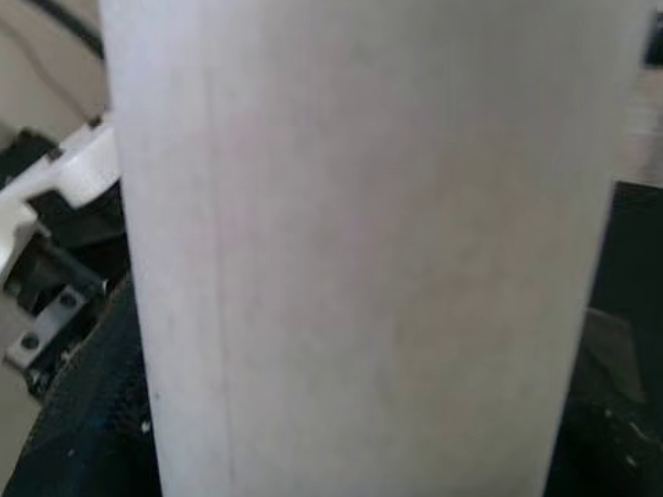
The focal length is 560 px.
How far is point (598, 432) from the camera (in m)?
0.06
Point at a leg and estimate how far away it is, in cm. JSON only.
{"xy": [370, 194], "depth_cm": 4.7}
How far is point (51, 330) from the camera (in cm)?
18.1
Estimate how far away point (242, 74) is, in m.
0.04
